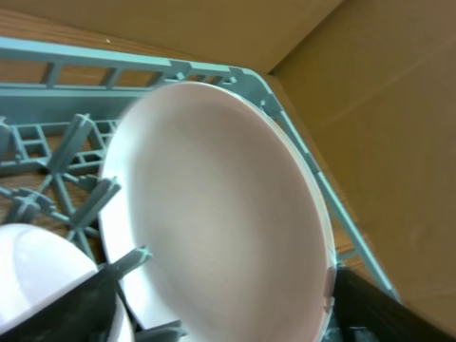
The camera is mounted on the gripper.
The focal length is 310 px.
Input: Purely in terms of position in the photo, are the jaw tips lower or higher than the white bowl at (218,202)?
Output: lower
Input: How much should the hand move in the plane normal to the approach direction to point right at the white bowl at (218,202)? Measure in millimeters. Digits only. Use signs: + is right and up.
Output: (-6, -53)
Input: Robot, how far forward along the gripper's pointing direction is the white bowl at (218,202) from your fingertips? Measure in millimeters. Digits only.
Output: 139
